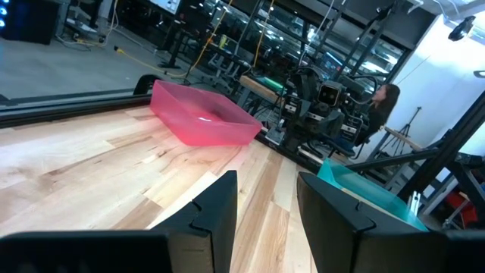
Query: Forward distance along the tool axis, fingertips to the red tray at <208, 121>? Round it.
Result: 15 inches along the approach axis.
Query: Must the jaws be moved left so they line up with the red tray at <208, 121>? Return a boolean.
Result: True
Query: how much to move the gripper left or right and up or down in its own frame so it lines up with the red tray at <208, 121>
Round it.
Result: It's 3 inches to the left and 3 inches down.
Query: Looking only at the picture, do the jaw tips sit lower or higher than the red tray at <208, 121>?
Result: In the picture, the jaw tips appear lower than the red tray at <208, 121>.
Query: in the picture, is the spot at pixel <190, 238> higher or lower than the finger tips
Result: The spot at pixel <190, 238> is lower in the picture.
